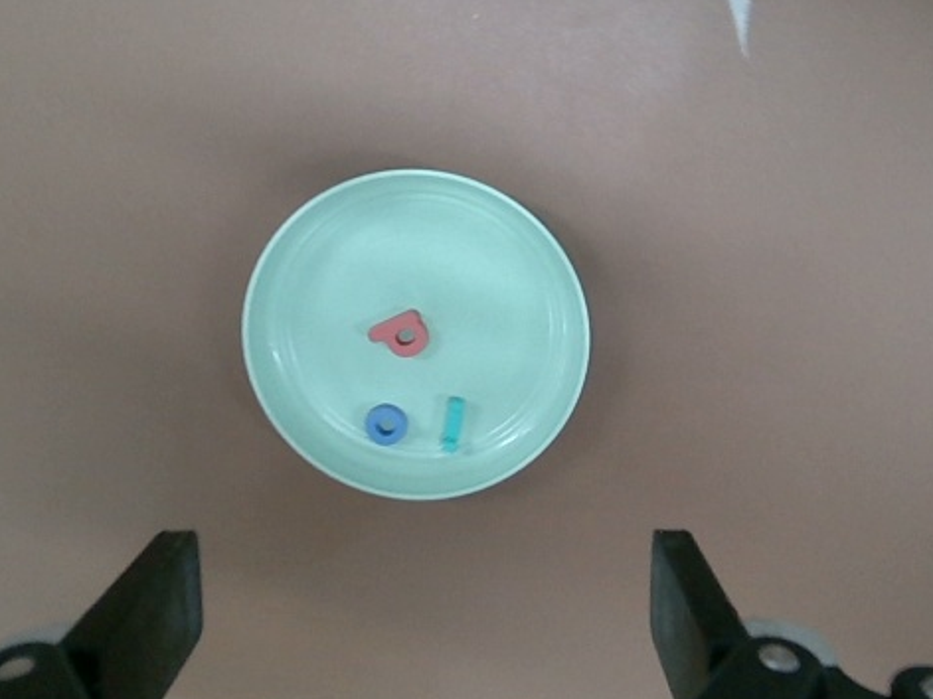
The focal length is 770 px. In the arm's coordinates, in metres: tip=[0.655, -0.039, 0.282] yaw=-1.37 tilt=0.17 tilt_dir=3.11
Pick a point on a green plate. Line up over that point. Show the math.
Green plate: pixel (441, 247)
Where the gripper would land: (477, 239)
Gap right in the image ≈ -0.021 m
Gap up in the image ≈ -0.005 m
Image right, in the arm's axes = (cos(yaw), sin(yaw)) = (cos(-1.37), sin(-1.37)) = (0.199, -0.980)
Image up, in the arm's axes = (-sin(yaw), cos(yaw)) = (0.980, 0.199)
Move = gap right × image right + gap up × image up = -0.021 × (0.199, -0.980) + (-0.005) × (0.980, 0.199) = (-0.009, 0.020) m
Goal = tip + move = (0.655, -0.039) + (-0.009, 0.020) = (0.646, -0.019) m
Distance to move = √((-0.009)² + 0.020²) = 0.022 m
Lined up to begin with (within 0.02 m)? 0.022 ≥ 0.02, so no
